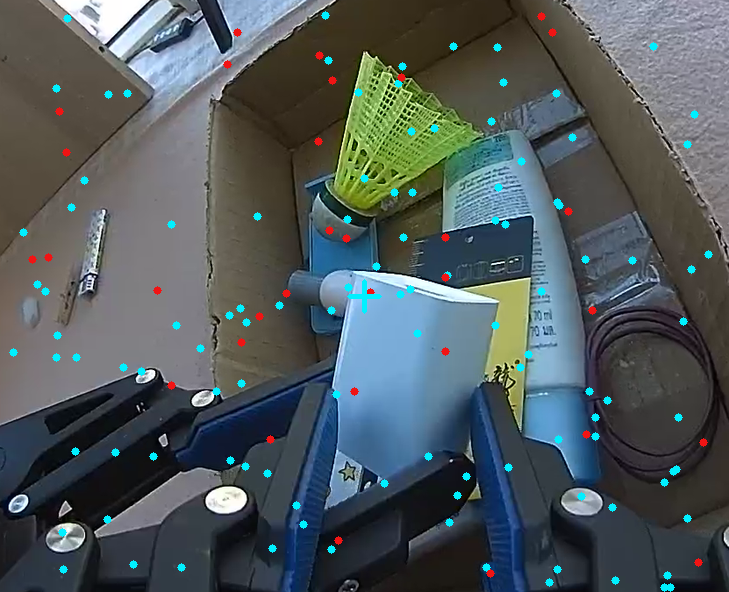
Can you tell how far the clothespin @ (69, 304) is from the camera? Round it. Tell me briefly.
45 cm, roughly.
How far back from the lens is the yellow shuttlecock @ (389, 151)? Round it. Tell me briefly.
Approximately 20 cm.
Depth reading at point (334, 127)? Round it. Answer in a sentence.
Its depth is about 29 cm.
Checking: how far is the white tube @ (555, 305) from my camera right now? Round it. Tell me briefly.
Approximately 16 cm.
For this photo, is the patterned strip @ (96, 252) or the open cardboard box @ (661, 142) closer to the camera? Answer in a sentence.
The open cardboard box is closer to the camera.
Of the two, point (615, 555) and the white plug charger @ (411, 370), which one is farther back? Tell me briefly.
The white plug charger @ (411, 370), by depth.
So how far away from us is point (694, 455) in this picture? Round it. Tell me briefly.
Somewhere near 15 cm.
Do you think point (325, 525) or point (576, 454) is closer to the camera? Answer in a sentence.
It looks like point (325, 525) is nearer.
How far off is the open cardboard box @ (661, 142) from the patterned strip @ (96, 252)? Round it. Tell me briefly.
About 44 cm, straight-line.
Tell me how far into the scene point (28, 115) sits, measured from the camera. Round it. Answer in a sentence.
The depth is 48 cm.
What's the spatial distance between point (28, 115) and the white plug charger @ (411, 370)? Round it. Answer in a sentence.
The distance is about 57 cm.
